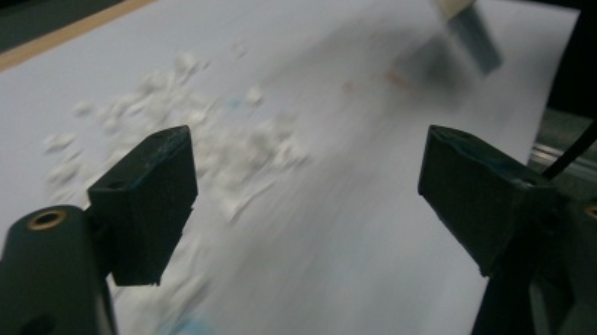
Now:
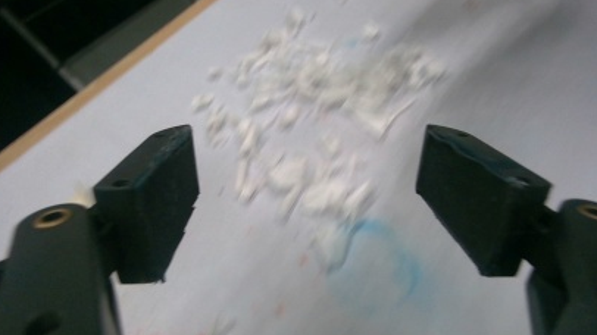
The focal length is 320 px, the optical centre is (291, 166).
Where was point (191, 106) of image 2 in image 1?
[43, 145]
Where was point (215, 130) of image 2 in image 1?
[61, 181]
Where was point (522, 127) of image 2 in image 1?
[360, 228]
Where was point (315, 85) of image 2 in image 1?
hidden
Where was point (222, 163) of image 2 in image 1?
hidden
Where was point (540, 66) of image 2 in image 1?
[388, 166]
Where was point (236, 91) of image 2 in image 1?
[99, 137]
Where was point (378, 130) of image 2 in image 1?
[231, 211]
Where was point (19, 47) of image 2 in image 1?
out of view
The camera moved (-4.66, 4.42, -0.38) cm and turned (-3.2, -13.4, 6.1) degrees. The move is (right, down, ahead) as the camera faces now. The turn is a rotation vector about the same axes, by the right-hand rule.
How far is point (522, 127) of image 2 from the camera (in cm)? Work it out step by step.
In image 1: (360, 228)
Lens distortion: small
With the camera's turn undone = (360, 228) rotated by (3.2, 13.4, -6.1) degrees = (449, 202)
Parallax in y = 202 − 127 = 75 px
Pixels from centre = 202 − 166 = 36 px
Depth = (focal length × move down − pixels from centre × move ahead) / parallax = (320 × 4.42 − 36 × (-0.38)) / 75 = (1414.4 − (-13.68)) / 75 = 1428.08 / 75 = 19.0 cm
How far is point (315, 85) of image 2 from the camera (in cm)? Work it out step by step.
In image 1: hidden, so can't triangulate
Depth ≈ 27.3 cm
